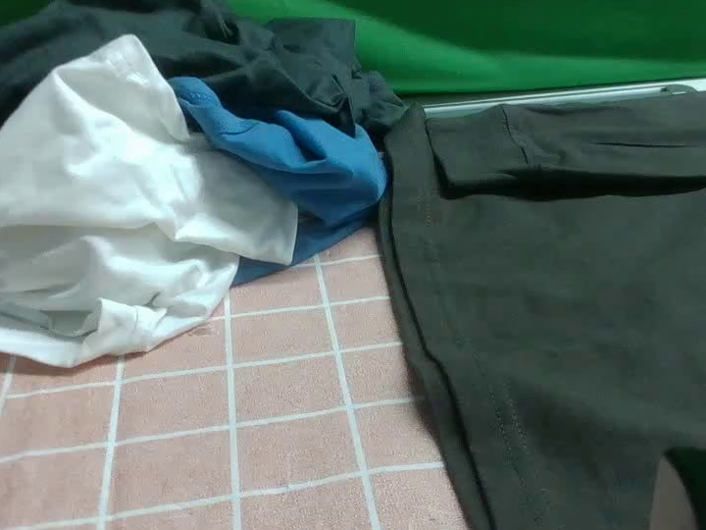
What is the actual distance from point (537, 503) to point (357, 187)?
0.199 m

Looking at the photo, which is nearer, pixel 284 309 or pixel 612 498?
pixel 612 498

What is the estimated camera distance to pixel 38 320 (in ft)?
1.387

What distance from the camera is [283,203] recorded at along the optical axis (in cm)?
45.2

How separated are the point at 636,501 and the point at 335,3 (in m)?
0.417

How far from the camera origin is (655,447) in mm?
335

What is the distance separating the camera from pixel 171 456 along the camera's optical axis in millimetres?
349

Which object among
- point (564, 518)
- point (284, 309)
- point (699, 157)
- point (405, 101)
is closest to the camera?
point (564, 518)

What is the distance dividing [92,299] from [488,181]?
0.790ft

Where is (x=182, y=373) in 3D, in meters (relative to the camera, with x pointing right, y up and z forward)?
(-0.075, -0.048, 0.393)

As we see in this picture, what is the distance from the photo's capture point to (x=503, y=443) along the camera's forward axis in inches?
13.44

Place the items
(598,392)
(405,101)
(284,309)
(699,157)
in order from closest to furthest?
(598,392) → (284,309) → (699,157) → (405,101)

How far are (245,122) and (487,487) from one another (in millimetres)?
216

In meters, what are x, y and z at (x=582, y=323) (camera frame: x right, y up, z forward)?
(0.107, -0.027, 0.407)

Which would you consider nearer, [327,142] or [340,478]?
[340,478]

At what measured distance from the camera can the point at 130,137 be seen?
1.358 feet

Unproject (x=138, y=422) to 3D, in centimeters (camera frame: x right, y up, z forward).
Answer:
(-8.8, -6.5, 36.7)

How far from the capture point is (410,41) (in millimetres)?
630

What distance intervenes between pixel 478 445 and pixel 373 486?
4.5cm

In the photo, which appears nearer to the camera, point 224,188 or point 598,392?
point 598,392

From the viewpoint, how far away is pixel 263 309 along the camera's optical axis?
1.416 ft

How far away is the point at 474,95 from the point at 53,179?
350mm

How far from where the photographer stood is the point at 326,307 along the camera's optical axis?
0.430m
